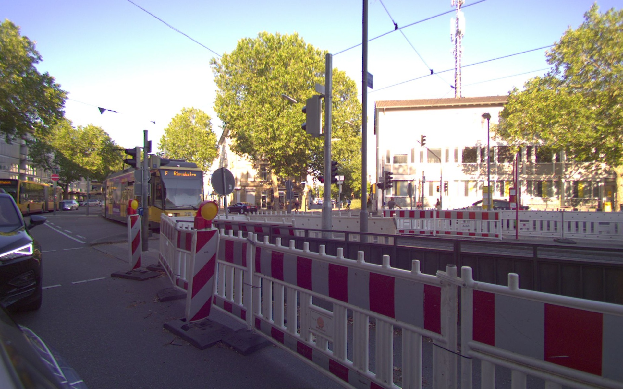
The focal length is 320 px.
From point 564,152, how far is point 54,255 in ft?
142

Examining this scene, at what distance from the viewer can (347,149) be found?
46.2 meters

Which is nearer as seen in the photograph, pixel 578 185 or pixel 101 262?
pixel 101 262

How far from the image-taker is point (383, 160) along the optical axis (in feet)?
125

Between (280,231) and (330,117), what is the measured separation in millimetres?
1911

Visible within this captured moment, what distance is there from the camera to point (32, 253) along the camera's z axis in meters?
4.06

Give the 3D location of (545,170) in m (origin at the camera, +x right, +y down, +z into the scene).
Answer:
(25.75, -2.39, 34.94)

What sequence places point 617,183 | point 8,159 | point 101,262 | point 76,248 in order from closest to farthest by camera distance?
point 101,262
point 76,248
point 617,183
point 8,159

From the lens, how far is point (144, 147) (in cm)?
905

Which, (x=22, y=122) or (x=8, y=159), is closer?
(x=22, y=122)

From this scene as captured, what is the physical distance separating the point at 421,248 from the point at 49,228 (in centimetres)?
1825

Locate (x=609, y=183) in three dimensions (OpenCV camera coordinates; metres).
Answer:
(30.54, -0.96, 32.62)

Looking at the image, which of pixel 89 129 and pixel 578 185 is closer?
pixel 578 185

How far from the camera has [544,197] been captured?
116 ft

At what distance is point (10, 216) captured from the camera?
15.0ft

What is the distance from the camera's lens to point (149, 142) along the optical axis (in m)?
9.09

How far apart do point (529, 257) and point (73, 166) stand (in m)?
71.9

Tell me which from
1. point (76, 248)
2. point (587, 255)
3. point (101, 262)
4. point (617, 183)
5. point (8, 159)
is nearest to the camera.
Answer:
point (101, 262)

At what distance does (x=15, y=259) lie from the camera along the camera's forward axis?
12.3 ft

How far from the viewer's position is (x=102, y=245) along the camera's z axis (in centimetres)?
1023

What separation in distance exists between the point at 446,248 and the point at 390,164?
1089 inches

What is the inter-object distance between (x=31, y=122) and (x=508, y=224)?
45.4 metres

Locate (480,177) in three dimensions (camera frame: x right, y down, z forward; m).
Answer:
(19.34, -1.74, 36.02)
